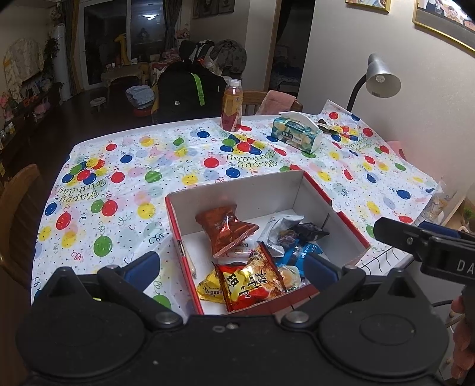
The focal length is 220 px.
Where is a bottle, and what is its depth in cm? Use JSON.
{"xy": [231, 114], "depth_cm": 71.0}
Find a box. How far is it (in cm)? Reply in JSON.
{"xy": [292, 128], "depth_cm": 68.1}
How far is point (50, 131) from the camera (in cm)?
217.8
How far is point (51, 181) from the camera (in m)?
1.483
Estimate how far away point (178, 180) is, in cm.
53.8
